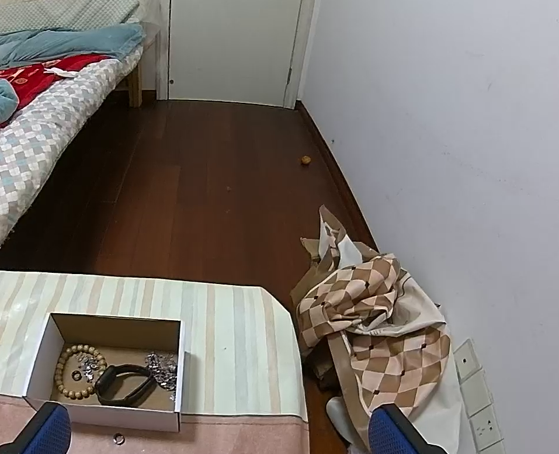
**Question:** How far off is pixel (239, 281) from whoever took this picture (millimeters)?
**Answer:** 1172 millimeters

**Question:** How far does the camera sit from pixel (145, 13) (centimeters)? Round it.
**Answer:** 176 centimeters

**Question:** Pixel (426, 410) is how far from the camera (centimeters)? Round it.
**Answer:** 74 centimeters

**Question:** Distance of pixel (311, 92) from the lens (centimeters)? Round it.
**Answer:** 221 centimeters

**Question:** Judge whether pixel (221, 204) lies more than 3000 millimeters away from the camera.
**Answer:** no

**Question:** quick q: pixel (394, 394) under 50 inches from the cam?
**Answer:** yes

